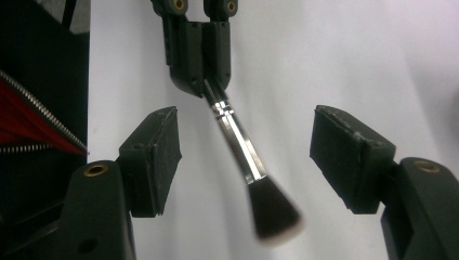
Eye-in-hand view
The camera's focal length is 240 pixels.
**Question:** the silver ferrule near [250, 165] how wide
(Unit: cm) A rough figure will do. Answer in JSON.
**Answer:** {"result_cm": 1}

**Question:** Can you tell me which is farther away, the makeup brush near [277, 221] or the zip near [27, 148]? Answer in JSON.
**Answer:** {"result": "zip"}

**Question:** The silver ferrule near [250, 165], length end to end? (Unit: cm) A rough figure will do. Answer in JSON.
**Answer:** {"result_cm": 5}

